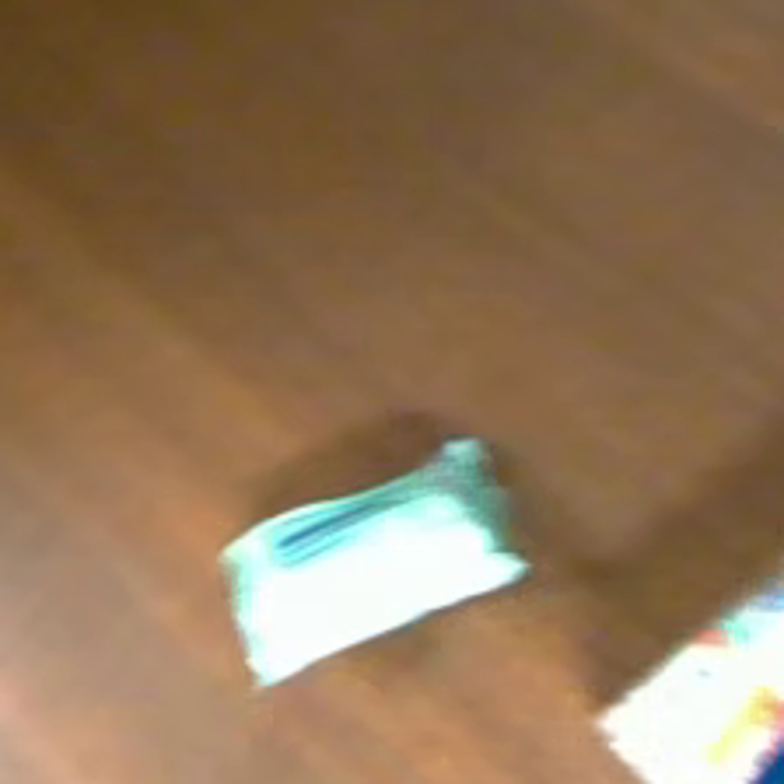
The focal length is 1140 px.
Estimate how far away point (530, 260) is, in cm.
55.5
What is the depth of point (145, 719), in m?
0.48
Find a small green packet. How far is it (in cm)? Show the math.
Pixel: (355, 565)
Opposite edges: (237, 615), (504, 502)
Size in the image = sqrt((504 - 237)^2 + (615 - 502)^2) = 290 px
Real size ≈ 12.0 cm
Distance from the camera = focal length * real size / size in the image = 1140 * 12.0 / 290 = 47.2 cm
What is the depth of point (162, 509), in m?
0.52
